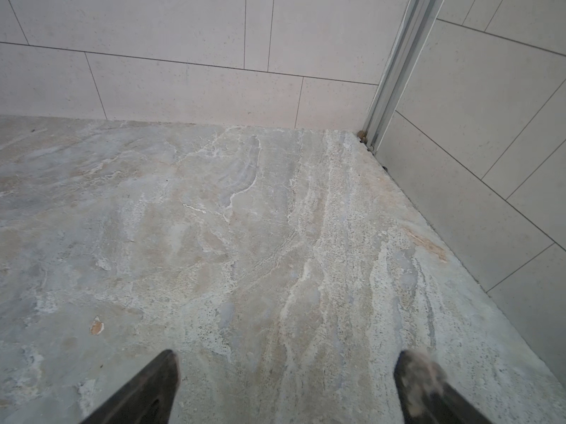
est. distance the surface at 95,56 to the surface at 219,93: 16.3 cm
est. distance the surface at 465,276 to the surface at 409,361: 22.2 cm
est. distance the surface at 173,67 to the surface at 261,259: 31.1 cm
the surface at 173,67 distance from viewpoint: 36.3 cm
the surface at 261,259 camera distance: 22.2 cm
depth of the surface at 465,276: 24.5 cm
